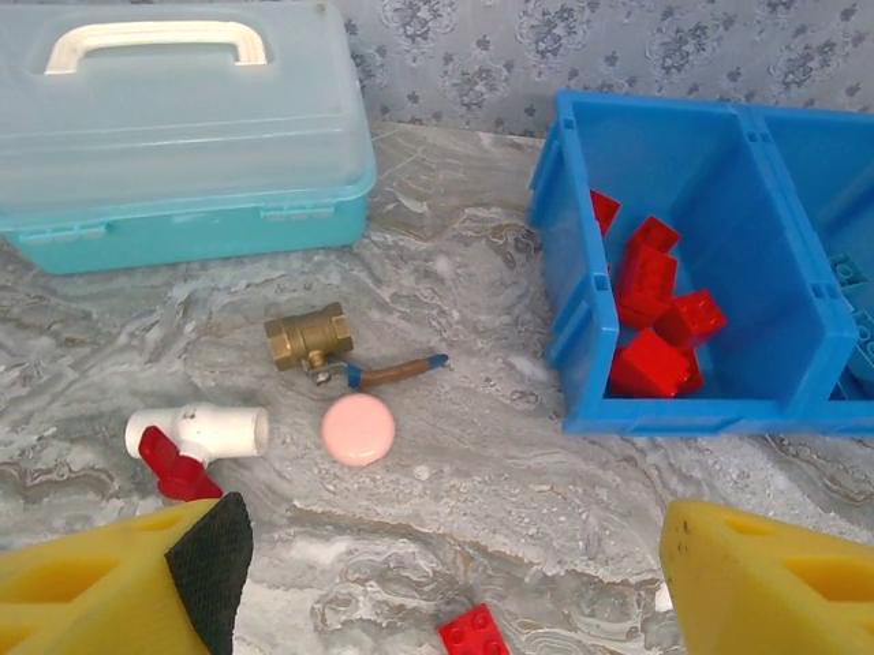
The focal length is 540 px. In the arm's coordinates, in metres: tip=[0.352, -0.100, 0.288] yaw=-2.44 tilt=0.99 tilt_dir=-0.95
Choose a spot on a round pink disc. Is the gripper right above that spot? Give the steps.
Round pink disc: at (359, 422)
Going straight down, the gripper lands at: (397, 611)
Gap right in the picture: about -0.031 m
Gap up in the picture: about 0.111 m
Picture right, in the arm's axes = (cos(yaw), sin(yaw)) = (cos(-2.44), sin(-2.44)) = (-0.764, -0.645)
Picture up, in the arm's axes = (-sin(yaw), cos(yaw)) = (0.645, -0.764)
Move = gap right * picture right + gap up * picture up = -0.031 * (-0.764, -0.645) + 0.111 * (0.645, -0.764) = (0.095, -0.065) m
Goal = tip + move = (0.352, -0.100) + (0.095, -0.065) = (0.447, -0.165) m
Distance to move = sqrt(0.095^2 + (-0.065)^2) = 0.115 m
Lined up (within 0.02 m)? 0.115 >= 0.02, so no
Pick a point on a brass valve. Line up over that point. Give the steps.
Brass valve: at (305, 340)
Going straight down, the gripper lands at: (397, 611)
Gap right in the picture: about -0.072 m
Gap up in the picture: about 0.163 m
Picture right, in the arm's axes = (cos(yaw), sin(yaw)) = (cos(-2.44), sin(-2.44)) = (-0.764, -0.645)
Picture up, in the arm's axes = (-sin(yaw), cos(yaw)) = (0.645, -0.764)
Move = gap right * picture right + gap up * picture up = -0.072 * (-0.764, -0.645) + 0.163 * (0.645, -0.764) = (0.160, -0.078) m
Goal = tip + move = (0.352, -0.100) + (0.160, -0.078) = (0.512, -0.178) m
Distance to move = sqrt(0.160^2 + (-0.078)^2) = 0.178 m
Lined up already (within 0.02 m)? 0.178 >= 0.02, so no
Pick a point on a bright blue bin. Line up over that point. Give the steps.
Bright blue bin: at (693, 164)
Going straight down, the gripper lands at: (397, 611)
Gap right in the picture: about 0.231 m
Gap up in the picture: about 0.330 m
Picture right, in the arm's axes = (cos(yaw), sin(yaw)) = (cos(-2.44), sin(-2.44)) = (-0.764, -0.645)
Picture up, in the arm's axes = (-sin(yaw), cos(yaw)) = (0.645, -0.764)
Move = gap right * picture right + gap up * picture up = 0.231 * (-0.764, -0.645) + 0.330 * (0.645, -0.764) = (0.036, -0.401) m
Goal = tip + move = (0.352, -0.100) + (0.036, -0.401) = (0.388, -0.501) m
Distance to move = sqrt(0.036^2 + (-0.401)^2) = 0.403 m
Lined up already (within 0.02 m)? 0.403 >= 0.02, so no
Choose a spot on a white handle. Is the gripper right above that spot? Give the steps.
White handle: at (83, 40)
Going straight down, the gripper lands at: (397, 611)
Gap right in the picture: about -0.228 m
Gap up in the picture: about 0.326 m
Picture right, in the arm's axes = (cos(yaw), sin(yaw)) = (cos(-2.44), sin(-2.44)) = (-0.764, -0.645)
Picture up, in the arm's axes = (-sin(yaw), cos(yaw)) = (0.645, -0.764)
Move = gap right * picture right + gap up * picture up = -0.228 * (-0.764, -0.645) + 0.326 * (0.645, -0.764) = (0.384, -0.102) m
Goal = tip + move = (0.352, -0.100) + (0.384, -0.102) = (0.736, -0.202) m
Distance to move = sqrt(0.384^2 + (-0.102)^2) = 0.397 m
Lined up (within 0.02 m)? 0.397 >= 0.02, so no
